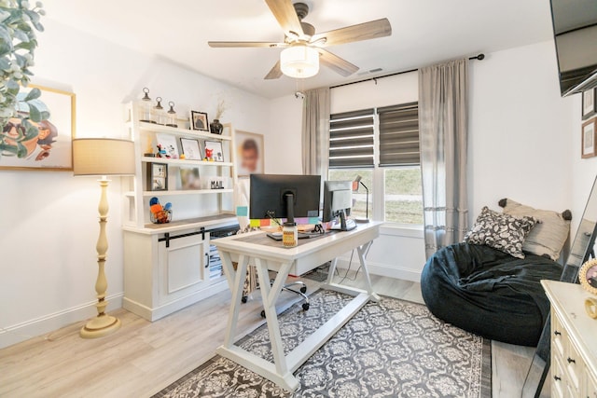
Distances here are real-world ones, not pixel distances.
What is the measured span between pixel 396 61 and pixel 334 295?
2.68 metres

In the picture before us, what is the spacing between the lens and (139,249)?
2641 millimetres

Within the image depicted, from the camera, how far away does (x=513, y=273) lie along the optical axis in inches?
94.2

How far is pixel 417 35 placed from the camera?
262cm

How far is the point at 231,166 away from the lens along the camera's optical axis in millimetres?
3471

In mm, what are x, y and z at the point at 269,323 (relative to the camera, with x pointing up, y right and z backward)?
(-790, -186, -1787)

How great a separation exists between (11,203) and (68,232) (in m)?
0.43

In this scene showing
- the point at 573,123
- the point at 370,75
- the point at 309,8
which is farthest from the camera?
the point at 370,75

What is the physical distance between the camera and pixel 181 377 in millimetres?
1816

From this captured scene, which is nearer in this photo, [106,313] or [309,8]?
[309,8]

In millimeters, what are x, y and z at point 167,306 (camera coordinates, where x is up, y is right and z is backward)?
(-1000, -1222, -2639)

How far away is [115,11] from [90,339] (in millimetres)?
2593

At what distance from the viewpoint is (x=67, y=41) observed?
240 centimetres

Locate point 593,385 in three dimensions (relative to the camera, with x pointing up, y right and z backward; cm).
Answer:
(-55, 87, -83)

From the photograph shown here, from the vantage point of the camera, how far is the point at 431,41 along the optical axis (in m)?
2.73

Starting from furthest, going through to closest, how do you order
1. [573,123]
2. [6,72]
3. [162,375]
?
[573,123], [162,375], [6,72]

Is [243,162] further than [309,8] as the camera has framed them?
Yes

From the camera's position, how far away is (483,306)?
2.14m

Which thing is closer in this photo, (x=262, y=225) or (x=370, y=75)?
(x=262, y=225)

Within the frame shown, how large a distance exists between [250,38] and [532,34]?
260 centimetres

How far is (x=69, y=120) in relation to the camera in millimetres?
2416

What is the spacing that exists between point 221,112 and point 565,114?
3.63m

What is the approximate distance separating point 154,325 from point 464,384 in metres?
2.38
